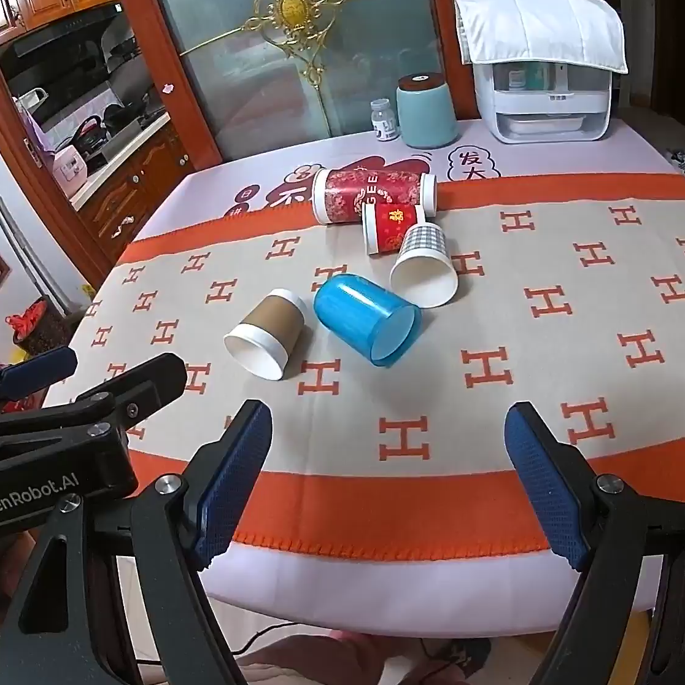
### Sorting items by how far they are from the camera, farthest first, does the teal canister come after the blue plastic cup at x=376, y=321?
no

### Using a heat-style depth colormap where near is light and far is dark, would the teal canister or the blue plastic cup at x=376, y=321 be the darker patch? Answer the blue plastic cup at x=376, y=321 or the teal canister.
the teal canister

